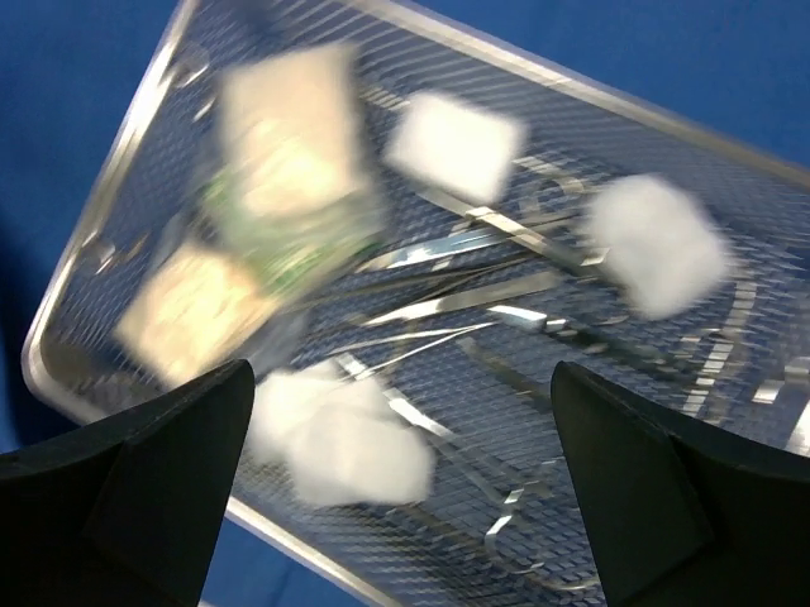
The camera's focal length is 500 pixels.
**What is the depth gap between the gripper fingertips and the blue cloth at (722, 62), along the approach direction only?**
The blue cloth at (722, 62) is 7.3 inches ahead.

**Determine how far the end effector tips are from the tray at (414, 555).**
Looks like 7.0 inches.

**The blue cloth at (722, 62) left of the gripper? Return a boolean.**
False

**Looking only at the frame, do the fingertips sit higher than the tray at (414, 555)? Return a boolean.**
True.

